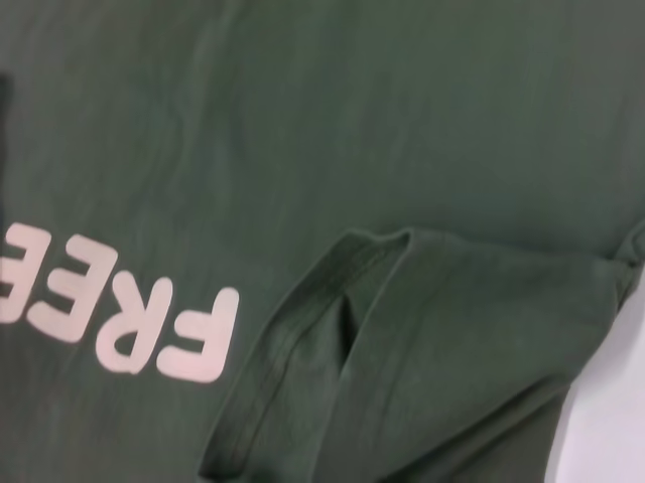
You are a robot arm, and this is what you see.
Pick the farther one: the spot at (481, 167) or the spot at (609, 332).
Answer: the spot at (481, 167)
Depth estimate for the spot at (288, 323), please. (in inches) A rough figure will do.
Answer: ~11 inches
Estimate the distance between the camera and the spot at (133, 177). (in inches) A rough figure will do.
Answer: ~13 inches
Find the depth of the spot at (387, 60). (in inches) A rough figure will do.
Answer: ~13 inches
